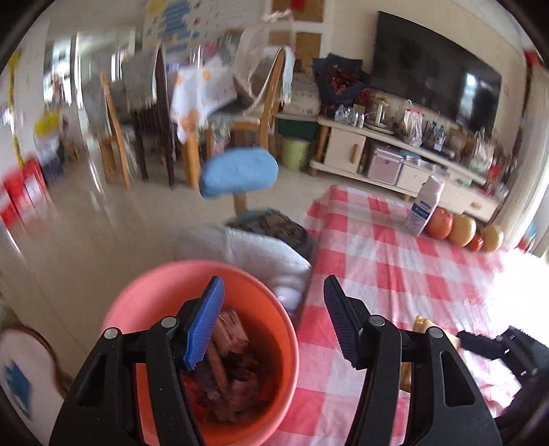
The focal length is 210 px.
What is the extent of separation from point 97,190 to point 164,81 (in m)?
1.087

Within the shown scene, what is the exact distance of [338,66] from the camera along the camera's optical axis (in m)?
1.113

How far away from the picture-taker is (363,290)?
0.941ft

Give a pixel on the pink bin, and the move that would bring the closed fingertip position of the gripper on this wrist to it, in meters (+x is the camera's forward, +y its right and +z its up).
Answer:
[144, 295], offset (0.075, -0.156, -0.046)

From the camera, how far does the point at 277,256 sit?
0.321m

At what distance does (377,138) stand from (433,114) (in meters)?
0.633

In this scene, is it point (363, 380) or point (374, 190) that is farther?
point (374, 190)

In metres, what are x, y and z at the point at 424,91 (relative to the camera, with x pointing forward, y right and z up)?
(1.027, 1.107, 1.013)

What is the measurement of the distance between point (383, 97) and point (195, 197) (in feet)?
4.945

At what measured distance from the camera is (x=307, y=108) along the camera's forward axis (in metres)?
1.324

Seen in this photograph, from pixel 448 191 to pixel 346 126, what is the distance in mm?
936

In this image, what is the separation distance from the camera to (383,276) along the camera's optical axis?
309mm

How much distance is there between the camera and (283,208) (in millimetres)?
1212

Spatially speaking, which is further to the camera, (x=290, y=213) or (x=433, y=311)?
(x=290, y=213)

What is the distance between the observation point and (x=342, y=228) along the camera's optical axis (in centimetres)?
39.6

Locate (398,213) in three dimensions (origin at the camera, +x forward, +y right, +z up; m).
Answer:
(0.459, 0.303, 0.033)

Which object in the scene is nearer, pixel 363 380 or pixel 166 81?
pixel 363 380

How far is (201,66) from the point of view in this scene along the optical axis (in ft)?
2.834
